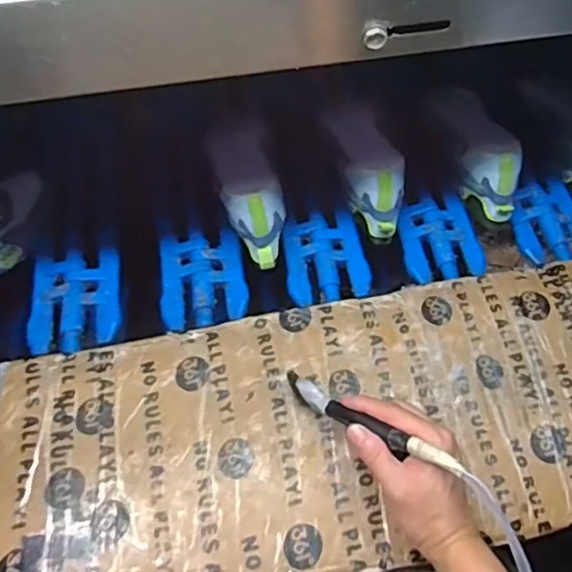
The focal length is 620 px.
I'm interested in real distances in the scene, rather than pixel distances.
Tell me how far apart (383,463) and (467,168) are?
1.146ft

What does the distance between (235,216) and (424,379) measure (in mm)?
260

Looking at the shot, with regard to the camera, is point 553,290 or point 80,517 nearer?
point 80,517

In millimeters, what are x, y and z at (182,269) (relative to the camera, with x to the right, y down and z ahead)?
(-115, -21, 726)

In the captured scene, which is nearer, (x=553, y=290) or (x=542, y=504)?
(x=542, y=504)

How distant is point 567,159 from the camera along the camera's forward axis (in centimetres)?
71.5

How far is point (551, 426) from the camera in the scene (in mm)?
592

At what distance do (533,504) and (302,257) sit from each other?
34.6cm

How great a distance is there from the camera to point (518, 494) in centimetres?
57.2

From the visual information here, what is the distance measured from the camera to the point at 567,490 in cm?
57.1

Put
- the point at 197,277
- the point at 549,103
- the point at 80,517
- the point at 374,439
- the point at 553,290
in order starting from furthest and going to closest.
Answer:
1. the point at 549,103
2. the point at 197,277
3. the point at 553,290
4. the point at 80,517
5. the point at 374,439

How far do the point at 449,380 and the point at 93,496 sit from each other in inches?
13.34

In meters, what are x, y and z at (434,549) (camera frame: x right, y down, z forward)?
(0.118, 0.202, 0.508)

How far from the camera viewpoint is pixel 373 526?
1.865ft

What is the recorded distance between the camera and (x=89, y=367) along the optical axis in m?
0.648

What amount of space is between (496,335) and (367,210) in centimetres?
19.4

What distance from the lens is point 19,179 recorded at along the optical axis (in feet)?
2.500

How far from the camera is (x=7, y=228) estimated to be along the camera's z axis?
0.729 m

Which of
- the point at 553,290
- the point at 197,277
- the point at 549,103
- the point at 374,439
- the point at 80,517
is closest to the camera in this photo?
the point at 374,439

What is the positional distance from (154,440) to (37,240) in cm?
28.9

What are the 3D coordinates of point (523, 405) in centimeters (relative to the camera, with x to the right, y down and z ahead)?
(23.1, 11.4, 60.2)

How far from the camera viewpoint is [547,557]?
131.7 cm

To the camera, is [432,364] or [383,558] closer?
[383,558]
